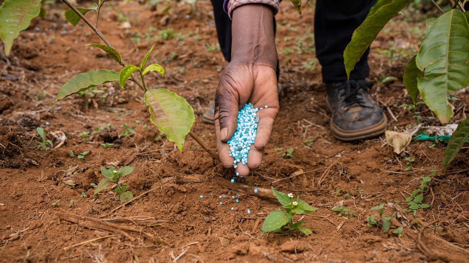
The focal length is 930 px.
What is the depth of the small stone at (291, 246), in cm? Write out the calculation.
Edge pixels: (280, 246), (306, 246)
Real size: about 3.8 cm
Apparent size = 306 - 280 = 26 px
Depth = focal length * real size / apparent size = 930 * 3.8 / 26 = 135.9 cm
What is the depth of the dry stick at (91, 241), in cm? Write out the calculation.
Edge pixels: (63, 249), (113, 234)
Real size: about 7.5 cm
Apparent size = sqrt((113 - 63)^2 + (249 - 234)^2) = 52 px
Depth = focal length * real size / apparent size = 930 * 7.5 / 52 = 134.1 cm
